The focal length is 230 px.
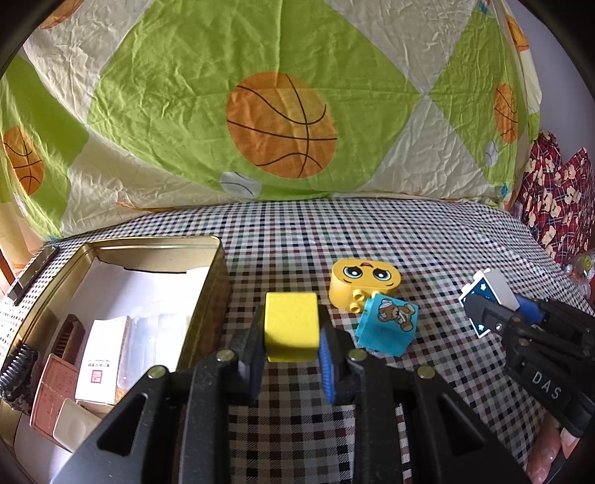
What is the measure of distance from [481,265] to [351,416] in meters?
0.273

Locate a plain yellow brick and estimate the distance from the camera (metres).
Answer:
(291, 326), 0.097 metres

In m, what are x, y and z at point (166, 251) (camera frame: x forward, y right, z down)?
(0.206, -0.126, -0.003)

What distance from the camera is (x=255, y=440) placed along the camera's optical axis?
104 millimetres

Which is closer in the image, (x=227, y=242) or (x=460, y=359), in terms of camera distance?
(x=460, y=359)

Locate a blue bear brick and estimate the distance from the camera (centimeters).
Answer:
(386, 328), 14.1 centimeters

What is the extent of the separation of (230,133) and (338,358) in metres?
0.293

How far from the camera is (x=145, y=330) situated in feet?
0.462

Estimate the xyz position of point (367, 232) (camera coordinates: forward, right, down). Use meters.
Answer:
(0.297, 0.104, -0.030)

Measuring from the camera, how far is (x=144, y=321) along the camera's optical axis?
147 millimetres

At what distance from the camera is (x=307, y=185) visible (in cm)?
34.4

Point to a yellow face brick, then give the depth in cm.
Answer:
[362,285], 17.6 cm

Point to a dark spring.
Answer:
(16, 366)

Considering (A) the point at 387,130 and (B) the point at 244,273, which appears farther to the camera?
(A) the point at 387,130

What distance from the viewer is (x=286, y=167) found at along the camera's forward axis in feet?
1.022

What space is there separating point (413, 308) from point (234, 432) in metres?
0.153

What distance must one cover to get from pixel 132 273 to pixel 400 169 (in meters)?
0.429

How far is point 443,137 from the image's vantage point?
0.308 metres

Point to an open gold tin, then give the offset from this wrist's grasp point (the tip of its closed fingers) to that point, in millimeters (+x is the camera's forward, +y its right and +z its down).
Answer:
[208, 293], offset (19, -57, -7)

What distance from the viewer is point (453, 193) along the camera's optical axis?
0.381 meters

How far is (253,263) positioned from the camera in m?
0.246

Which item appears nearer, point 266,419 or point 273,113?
point 266,419
